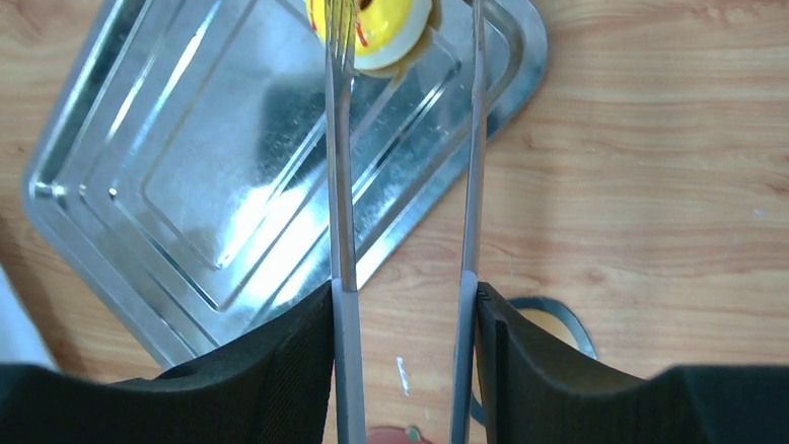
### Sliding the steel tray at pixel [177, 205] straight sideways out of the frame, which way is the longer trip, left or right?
Right.

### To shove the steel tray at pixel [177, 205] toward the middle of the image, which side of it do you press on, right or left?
Left.

